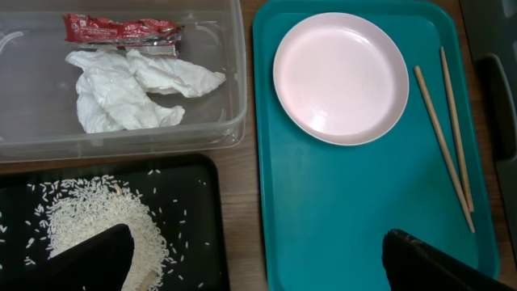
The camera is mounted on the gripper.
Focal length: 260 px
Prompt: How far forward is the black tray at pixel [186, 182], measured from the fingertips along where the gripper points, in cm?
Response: 20.0 cm.

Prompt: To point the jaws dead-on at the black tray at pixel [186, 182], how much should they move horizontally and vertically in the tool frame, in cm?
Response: 9.0 cm left, then 11.0 cm down.

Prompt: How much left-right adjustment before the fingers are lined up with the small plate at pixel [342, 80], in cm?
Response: 11.6 cm right.

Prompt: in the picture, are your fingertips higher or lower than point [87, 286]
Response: Higher.

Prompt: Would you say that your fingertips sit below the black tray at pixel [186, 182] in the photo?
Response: Yes.

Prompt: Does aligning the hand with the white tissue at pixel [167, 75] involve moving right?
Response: No.

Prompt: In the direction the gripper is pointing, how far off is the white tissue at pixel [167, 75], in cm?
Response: 23.2 cm.

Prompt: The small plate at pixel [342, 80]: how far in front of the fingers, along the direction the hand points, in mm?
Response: 301 mm.

